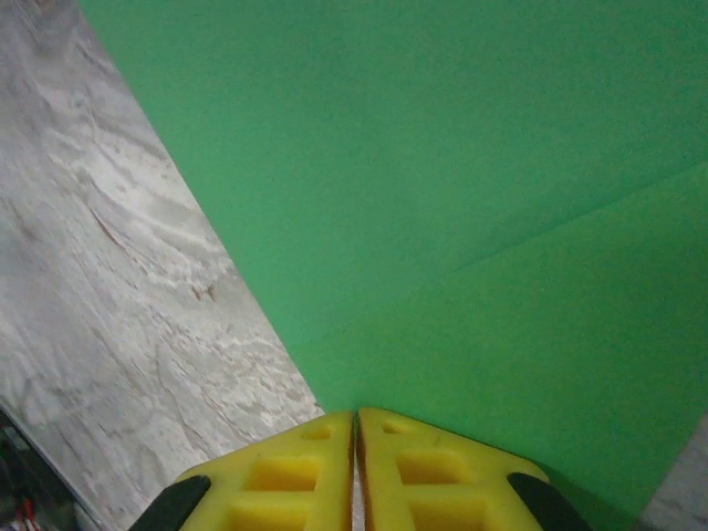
Query: Tell me the distance from the viewpoint to the surface at (378,401). Use inches.
Result: 3.5 inches
Query: The surface at (91,355) — depth? Use inches.
Result: 7.9 inches
Query: So how far away from us is the surface at (35,448) in this picture? Use inches.
Result: 13.2 inches
Query: Figure out whether the surface at (239,489) or the surface at (159,66) is nearer the camera.
Result: The surface at (239,489)
Query: From where the camera stands, is the surface at (186,384) or the surface at (423,272) closer?
Result: The surface at (423,272)
Query: Roughly how far is the surface at (159,66) from the surface at (239,489) in the actual scene? Use inches.
Result: 4.0 inches
